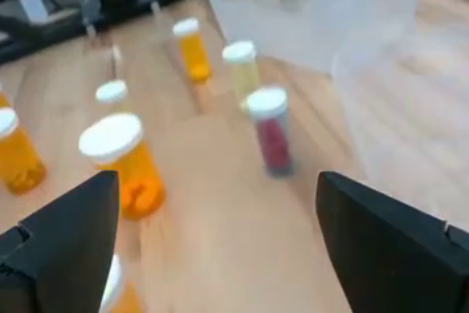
What's the sideways correction so the jaws line up with the white cap seen at (110,138)?
Answer:
left by 6.0 centimetres
remaining gripper advance to the white cap seen at (110,138)?
Answer:
16.5 centimetres
